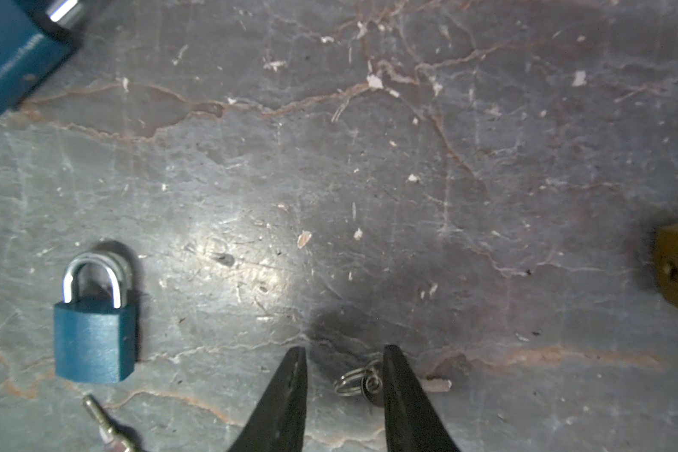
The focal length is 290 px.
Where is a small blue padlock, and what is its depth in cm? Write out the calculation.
Location: (95, 324)
Edge pixels: (95, 251), (95, 383)
Size in the image = 383 − 251 = 132 px
Actual size ≈ 4.3 cm
Distance from the camera = focal length × actual size ÷ size in the image = 290 × 4.3 ÷ 132 = 9.4 cm
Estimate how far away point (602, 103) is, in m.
0.09
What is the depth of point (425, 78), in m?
0.09
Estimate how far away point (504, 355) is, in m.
0.10
